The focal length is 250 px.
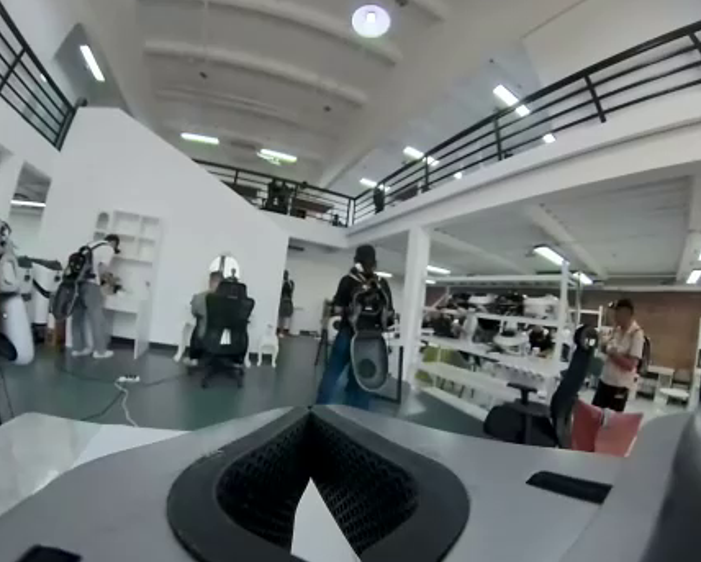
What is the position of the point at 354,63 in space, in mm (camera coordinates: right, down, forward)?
(262, -4386, 4125)

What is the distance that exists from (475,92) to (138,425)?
7.164m

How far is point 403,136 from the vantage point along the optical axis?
19.807 feet

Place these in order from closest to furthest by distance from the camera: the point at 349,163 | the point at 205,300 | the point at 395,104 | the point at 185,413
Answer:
the point at 185,413, the point at 205,300, the point at 395,104, the point at 349,163

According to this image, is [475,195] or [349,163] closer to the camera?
[475,195]

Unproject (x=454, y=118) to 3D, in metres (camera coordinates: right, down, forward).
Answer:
(2.563, -3.770, 5.213)

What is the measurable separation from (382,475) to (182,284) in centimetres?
345.2

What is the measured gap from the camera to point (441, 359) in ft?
12.728

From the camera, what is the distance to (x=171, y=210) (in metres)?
2.683

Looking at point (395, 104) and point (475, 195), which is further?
point (395, 104)

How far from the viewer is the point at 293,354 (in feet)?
12.670

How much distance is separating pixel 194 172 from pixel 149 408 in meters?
2.982

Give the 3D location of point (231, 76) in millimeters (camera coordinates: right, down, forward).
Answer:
(-2376, -4532, 4088)

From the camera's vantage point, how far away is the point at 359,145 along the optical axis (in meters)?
5.439

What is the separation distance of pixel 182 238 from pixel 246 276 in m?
1.022

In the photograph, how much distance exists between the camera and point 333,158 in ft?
21.754

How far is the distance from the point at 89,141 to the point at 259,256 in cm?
307.1

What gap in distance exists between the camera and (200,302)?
223.7cm

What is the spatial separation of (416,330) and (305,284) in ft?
9.911

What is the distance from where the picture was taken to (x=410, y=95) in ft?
13.311

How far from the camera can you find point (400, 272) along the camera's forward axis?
22.365 ft

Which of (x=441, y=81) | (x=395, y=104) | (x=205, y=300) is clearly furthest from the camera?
(x=395, y=104)

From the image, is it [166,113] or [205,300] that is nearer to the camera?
[205,300]
